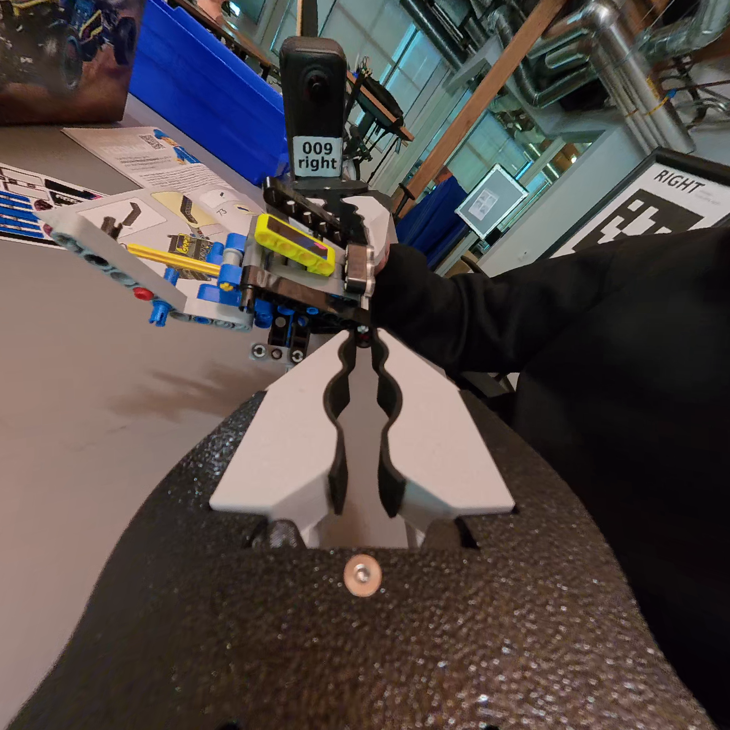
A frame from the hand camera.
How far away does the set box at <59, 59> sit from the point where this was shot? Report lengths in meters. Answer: 0.23 m
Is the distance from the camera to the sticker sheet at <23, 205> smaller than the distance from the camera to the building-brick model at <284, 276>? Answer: no
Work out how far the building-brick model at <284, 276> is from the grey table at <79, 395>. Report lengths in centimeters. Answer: 11 cm
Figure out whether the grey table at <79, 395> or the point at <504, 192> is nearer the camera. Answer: the grey table at <79, 395>
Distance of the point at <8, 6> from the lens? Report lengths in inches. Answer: 7 in
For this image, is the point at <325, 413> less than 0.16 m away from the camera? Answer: yes
